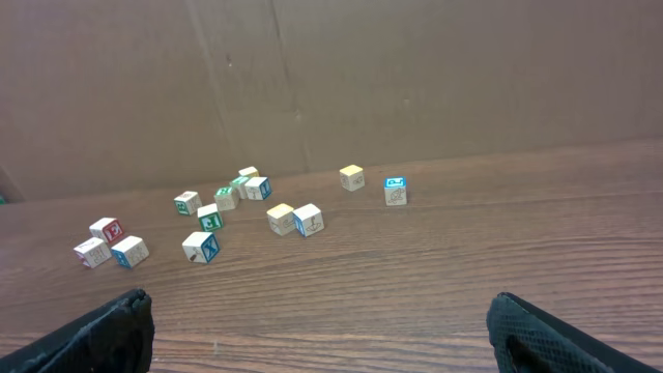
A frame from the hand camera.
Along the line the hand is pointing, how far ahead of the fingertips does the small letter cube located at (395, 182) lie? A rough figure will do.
37 centimetres
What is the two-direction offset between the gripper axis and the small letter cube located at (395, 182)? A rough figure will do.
right by 9 centimetres / down by 13 centimetres
